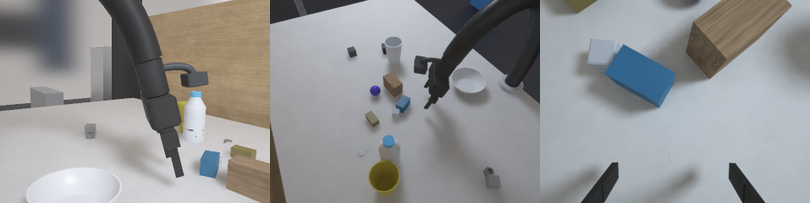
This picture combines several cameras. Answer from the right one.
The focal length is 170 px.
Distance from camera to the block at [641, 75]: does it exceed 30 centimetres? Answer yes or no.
No.

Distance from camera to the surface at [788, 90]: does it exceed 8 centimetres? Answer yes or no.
Yes.

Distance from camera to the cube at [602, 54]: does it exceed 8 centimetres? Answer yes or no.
Yes.

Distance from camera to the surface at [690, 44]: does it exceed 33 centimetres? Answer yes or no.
No.

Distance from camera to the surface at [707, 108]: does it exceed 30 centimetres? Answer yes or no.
No.

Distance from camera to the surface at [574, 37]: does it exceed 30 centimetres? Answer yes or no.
No.

